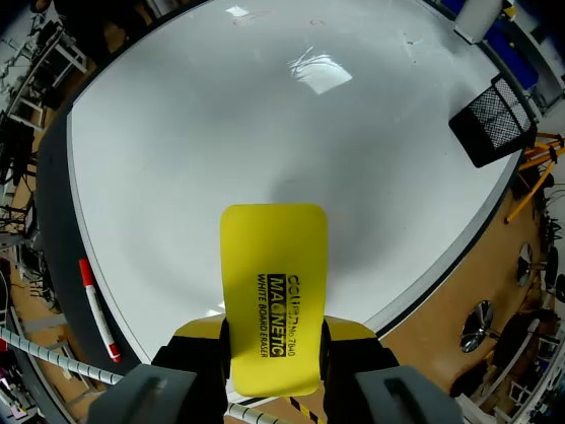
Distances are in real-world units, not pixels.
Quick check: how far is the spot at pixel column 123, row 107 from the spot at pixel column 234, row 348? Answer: 33.3 centimeters.
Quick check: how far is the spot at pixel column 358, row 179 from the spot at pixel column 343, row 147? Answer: 3.4 centimeters.
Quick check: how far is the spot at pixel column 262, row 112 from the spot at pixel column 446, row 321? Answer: 139.9 centimeters.
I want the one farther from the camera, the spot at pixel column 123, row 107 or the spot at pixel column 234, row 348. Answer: The spot at pixel column 123, row 107.
